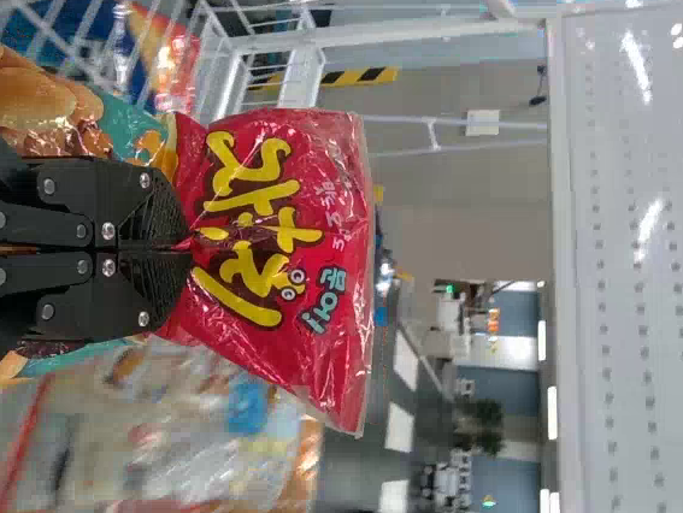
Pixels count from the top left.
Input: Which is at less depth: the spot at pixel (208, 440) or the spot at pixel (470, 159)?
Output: spot at pixel (208, 440)
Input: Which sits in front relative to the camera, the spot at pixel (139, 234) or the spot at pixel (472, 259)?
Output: spot at pixel (139, 234)
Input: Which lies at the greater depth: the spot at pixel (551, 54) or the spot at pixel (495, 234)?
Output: spot at pixel (495, 234)
